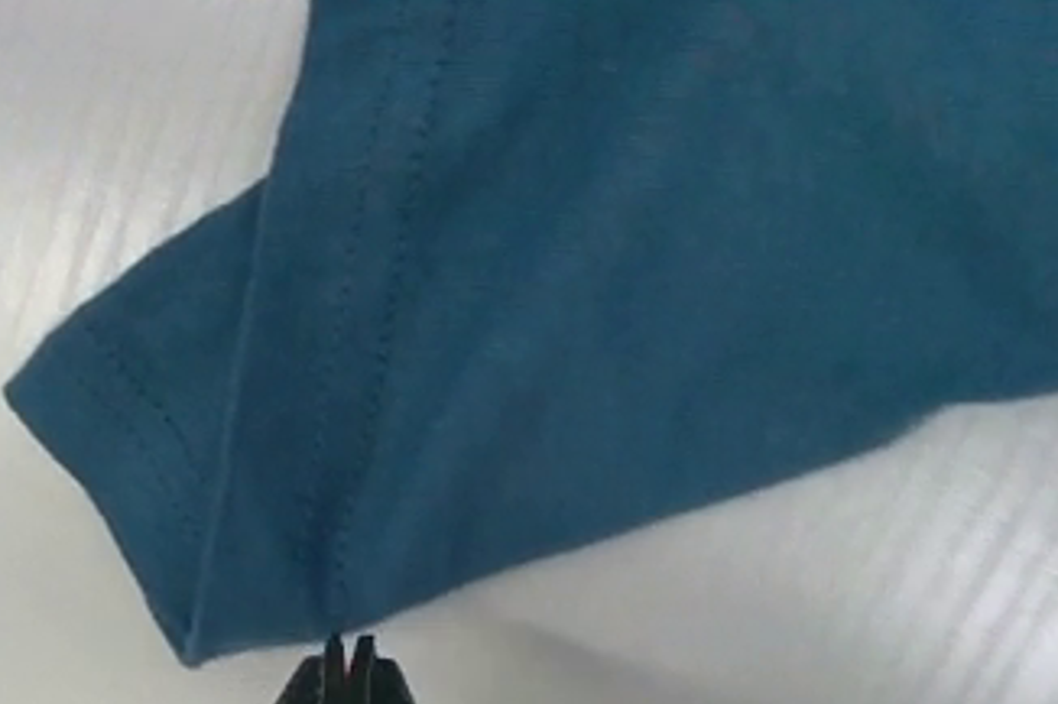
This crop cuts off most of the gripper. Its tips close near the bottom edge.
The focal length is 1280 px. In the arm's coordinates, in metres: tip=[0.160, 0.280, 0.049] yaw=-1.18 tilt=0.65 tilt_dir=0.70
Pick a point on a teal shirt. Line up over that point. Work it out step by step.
Teal shirt: at (819, 163)
Going straight down, the gripper lands at: (411, 609)
Offset right in the image ≈ 0.051 m
Offset up in the image ≈ 0.059 m
Image right, in the arm's axes = (cos(yaw), sin(yaw)) = (cos(-1.18), sin(-1.18)) = (0.381, -0.925)
Image up, in the arm's axes = (-sin(yaw), cos(yaw)) = (0.925, 0.381)
Move = offset right · image right + offset up · image up = 0.051 · (0.381, -0.925) + 0.059 · (0.925, 0.381) = (0.074, -0.025) m
Goal = tip + move = (0.160, 0.280) + (0.074, -0.025) = (0.234, 0.255) m
Distance to move = √(0.074² + (-0.025)²) = 0.078 m
Lined up before moving (within 0.02 m)? 0.078 ≥ 0.02, so no
